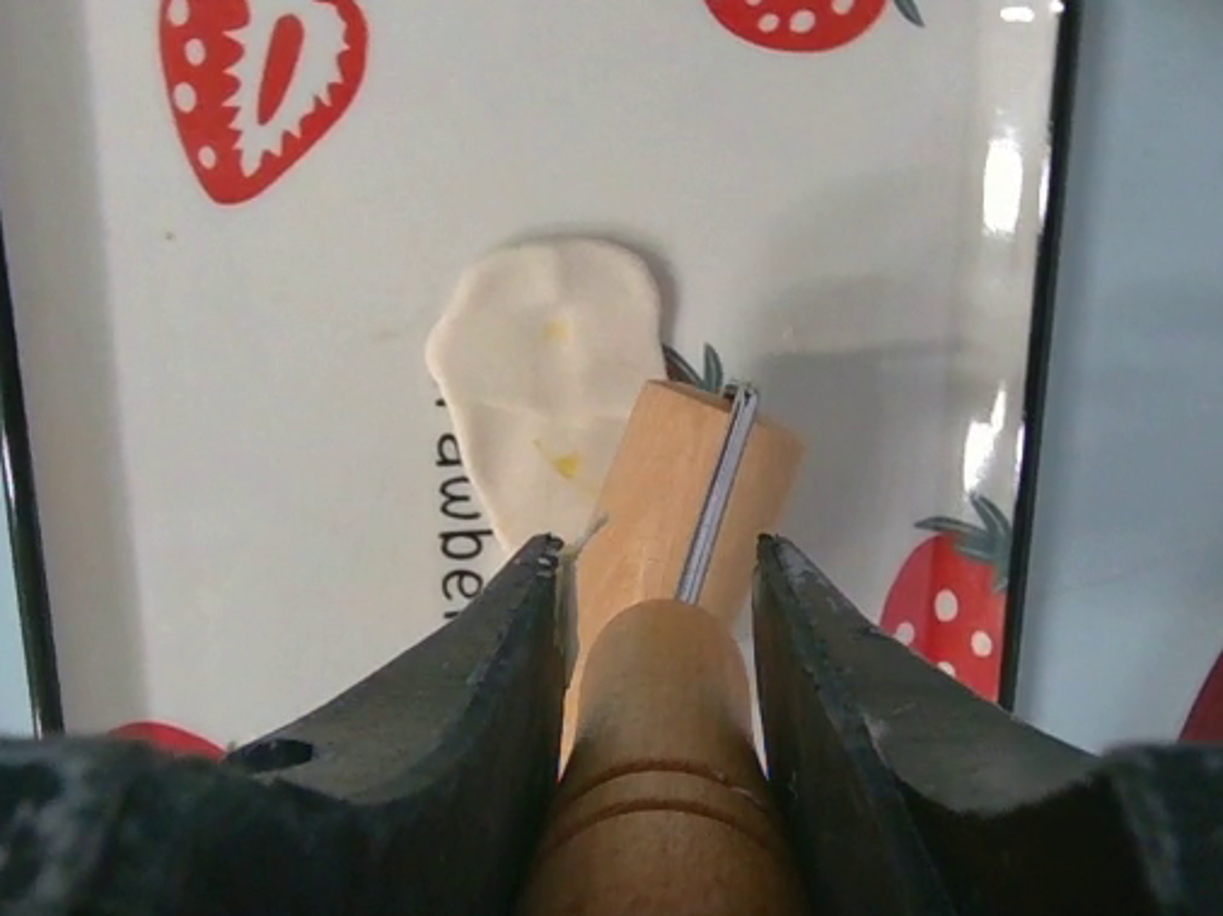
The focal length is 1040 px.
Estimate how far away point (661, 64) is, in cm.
26.4
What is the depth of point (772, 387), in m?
0.290
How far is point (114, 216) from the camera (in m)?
0.243
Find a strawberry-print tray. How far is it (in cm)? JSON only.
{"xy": [339, 66], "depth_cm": 24.7}
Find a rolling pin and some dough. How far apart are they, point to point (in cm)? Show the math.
Rolling pin: at (661, 907), depth ≈ 7.9 cm
Dough: at (547, 356), depth ≈ 26.9 cm
Gap in the image plane ≈ 6.4 cm
Depth gap = 26.9 - 7.9 = 19.0 cm
Distance = √(gap in the image plane² + depth gap²) = √(6.4² + 19.0²) = 20.0 cm
